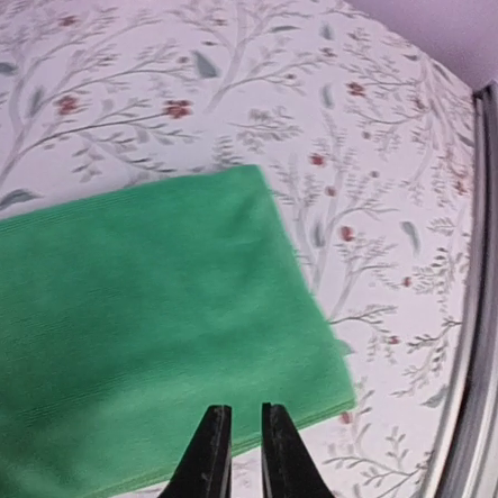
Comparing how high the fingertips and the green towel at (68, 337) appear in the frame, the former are lower.
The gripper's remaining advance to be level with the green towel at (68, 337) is 2.5 in.
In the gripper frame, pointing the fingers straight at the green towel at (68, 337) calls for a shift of 3.4 in to the left and 1.2 in down.
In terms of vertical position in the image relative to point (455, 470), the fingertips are further up.
